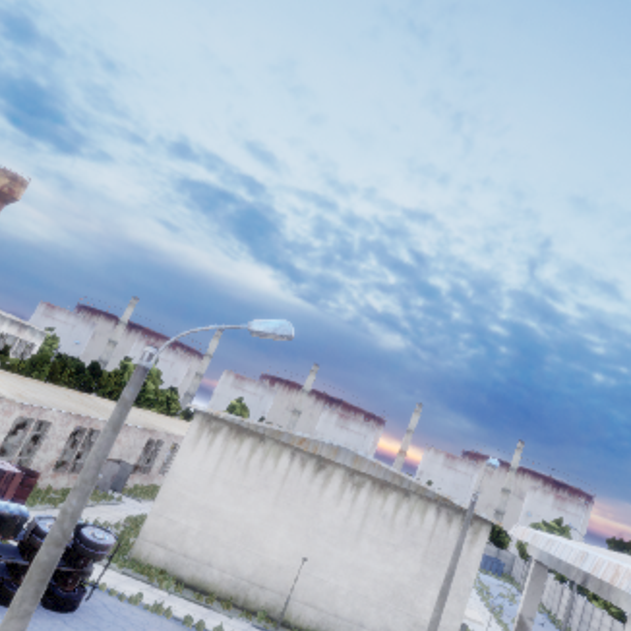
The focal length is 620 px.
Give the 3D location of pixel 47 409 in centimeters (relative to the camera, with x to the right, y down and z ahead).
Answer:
(-1516, 558, 4008)

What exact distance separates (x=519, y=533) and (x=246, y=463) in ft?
66.7

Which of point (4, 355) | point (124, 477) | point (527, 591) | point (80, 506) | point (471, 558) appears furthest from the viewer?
point (4, 355)

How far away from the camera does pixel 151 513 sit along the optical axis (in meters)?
33.2

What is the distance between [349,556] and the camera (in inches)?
1229

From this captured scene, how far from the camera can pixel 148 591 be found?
2944cm

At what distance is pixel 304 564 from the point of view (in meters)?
31.5

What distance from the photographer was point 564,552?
10.5m

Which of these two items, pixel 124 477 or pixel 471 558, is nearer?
pixel 471 558

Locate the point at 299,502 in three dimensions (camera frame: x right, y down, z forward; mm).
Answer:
(-462, 9538, 32254)

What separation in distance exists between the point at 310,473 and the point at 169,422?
1492 inches

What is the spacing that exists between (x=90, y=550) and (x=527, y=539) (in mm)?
16613

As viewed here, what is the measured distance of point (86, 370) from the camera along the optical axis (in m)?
79.8

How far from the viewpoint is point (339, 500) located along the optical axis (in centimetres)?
3196

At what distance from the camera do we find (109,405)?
56294 millimetres

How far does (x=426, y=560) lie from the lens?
30.6 metres

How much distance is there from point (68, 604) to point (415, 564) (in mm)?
15227

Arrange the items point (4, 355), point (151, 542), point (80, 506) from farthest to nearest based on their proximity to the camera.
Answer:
point (4, 355) > point (151, 542) > point (80, 506)

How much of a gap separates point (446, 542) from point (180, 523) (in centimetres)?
1331

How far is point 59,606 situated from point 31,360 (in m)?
47.3

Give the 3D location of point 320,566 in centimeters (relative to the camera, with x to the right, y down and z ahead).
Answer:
(59, 1245, 3130)

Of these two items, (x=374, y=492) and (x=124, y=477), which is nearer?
(x=374, y=492)

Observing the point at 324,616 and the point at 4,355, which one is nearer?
the point at 324,616
